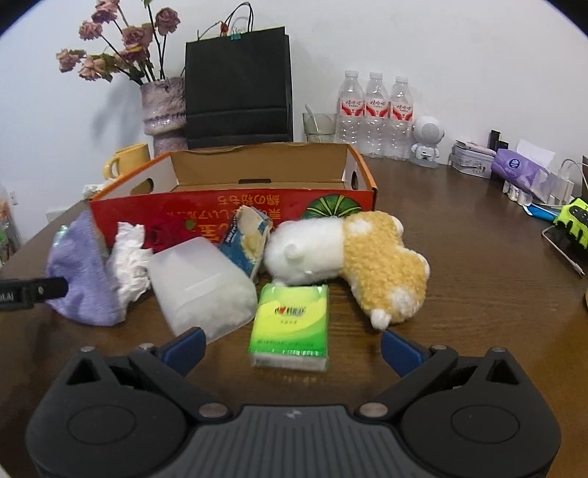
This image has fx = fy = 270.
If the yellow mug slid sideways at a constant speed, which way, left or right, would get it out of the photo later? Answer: Right.
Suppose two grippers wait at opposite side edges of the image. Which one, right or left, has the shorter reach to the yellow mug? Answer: Left.
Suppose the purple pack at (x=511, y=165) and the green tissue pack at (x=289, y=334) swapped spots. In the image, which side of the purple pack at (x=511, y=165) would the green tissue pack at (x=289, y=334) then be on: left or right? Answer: Right.
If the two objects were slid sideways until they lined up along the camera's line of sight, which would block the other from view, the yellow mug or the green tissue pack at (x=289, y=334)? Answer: The green tissue pack.
